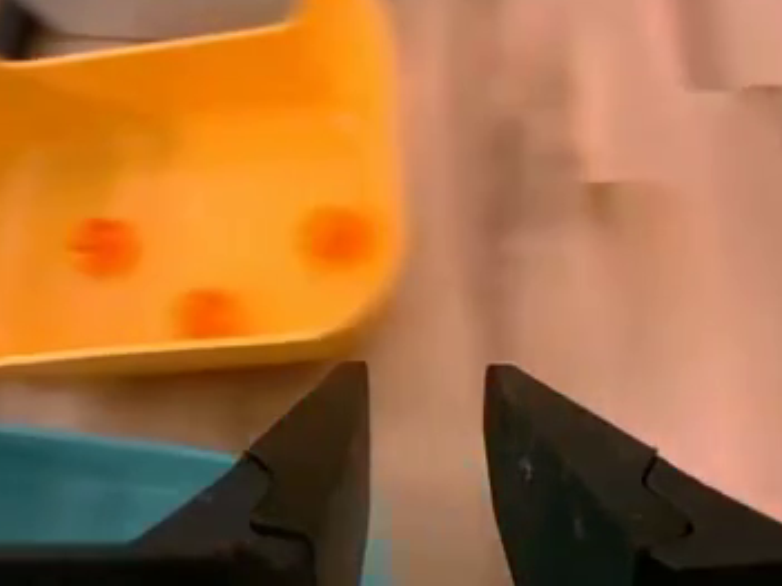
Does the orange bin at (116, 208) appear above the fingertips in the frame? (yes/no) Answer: yes
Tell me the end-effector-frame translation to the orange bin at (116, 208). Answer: 12.3 cm left, 3.0 cm down, 22.1 cm forward
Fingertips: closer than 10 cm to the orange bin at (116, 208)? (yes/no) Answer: no
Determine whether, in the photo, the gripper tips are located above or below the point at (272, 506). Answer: above
